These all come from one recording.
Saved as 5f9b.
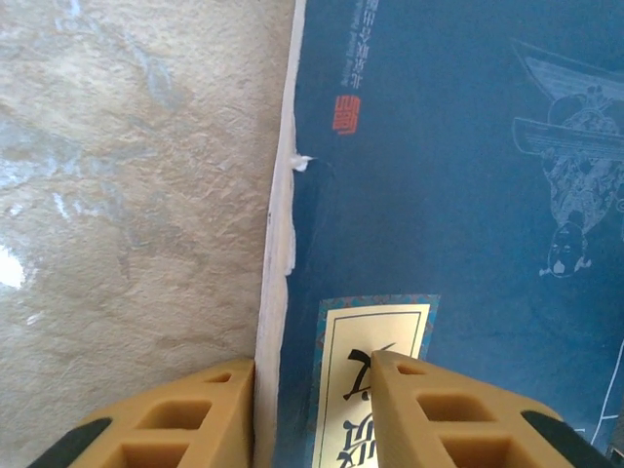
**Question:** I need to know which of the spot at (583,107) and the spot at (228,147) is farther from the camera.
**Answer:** The spot at (583,107), by depth.

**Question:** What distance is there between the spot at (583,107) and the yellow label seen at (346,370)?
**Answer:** Around 8.9 cm.

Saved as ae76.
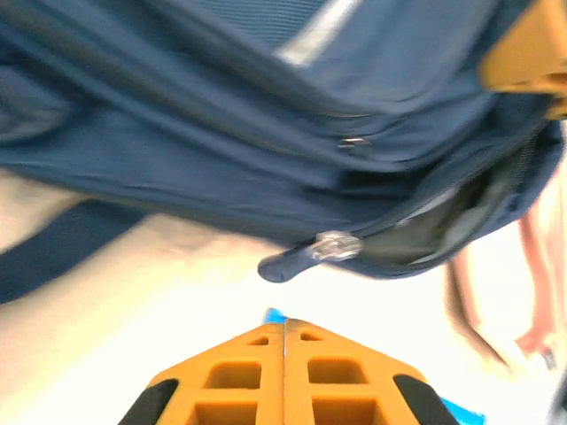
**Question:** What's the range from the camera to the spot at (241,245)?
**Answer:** The spot at (241,245) sits about 19.1 cm away.

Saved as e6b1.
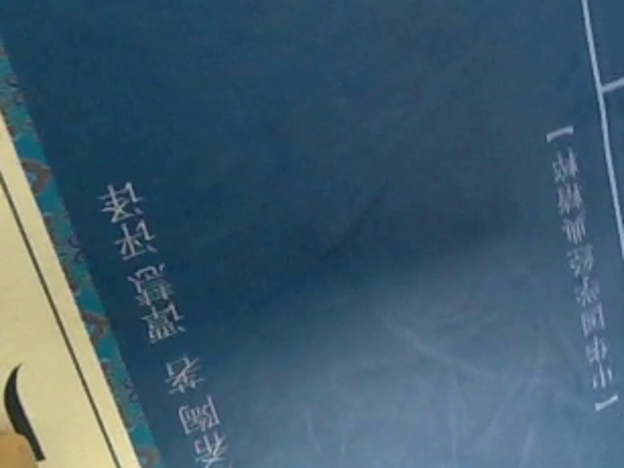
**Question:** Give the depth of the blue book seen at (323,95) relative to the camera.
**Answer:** The blue book seen at (323,95) sits about 10.0 cm away.

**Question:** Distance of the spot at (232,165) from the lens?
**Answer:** Maybe 9.8 cm.

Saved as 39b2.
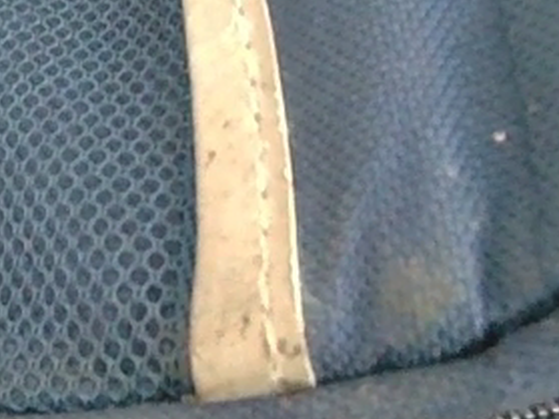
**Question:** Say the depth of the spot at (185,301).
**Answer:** Depth: 6.8 cm.

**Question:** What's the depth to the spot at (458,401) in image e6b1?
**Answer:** Depth: 11.8 cm.

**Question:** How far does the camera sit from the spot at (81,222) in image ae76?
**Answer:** 15.7 cm, roughly.

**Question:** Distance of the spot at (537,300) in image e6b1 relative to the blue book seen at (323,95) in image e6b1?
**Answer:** Approximately 4.7 cm.

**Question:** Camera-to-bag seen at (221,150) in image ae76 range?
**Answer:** Roughly 14.5 cm.

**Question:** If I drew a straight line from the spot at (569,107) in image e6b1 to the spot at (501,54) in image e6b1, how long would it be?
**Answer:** ~1.5 cm

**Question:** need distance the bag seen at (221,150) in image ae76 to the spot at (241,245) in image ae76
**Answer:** I get 6.4 cm.

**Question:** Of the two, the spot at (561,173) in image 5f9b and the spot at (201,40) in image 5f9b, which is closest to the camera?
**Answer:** It looks like the spot at (201,40) in image 5f9b is nearer.

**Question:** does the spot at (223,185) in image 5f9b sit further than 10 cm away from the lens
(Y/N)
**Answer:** N

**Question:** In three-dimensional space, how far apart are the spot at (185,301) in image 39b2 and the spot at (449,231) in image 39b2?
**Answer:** Straight line: 2.3 cm.

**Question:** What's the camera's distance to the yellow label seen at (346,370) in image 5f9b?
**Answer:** The depth is 9.0 cm.

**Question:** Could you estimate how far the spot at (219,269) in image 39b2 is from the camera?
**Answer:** That's 6.8 cm.

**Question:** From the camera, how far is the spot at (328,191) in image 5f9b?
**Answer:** I'd estimate 7.6 cm.

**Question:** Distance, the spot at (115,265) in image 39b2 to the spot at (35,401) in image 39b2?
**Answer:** About 1.4 cm.

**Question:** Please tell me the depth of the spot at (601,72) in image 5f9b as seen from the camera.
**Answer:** 9.4 cm from the camera.

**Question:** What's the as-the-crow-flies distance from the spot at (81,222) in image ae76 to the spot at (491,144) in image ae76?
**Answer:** Around 19.6 cm, point to point.

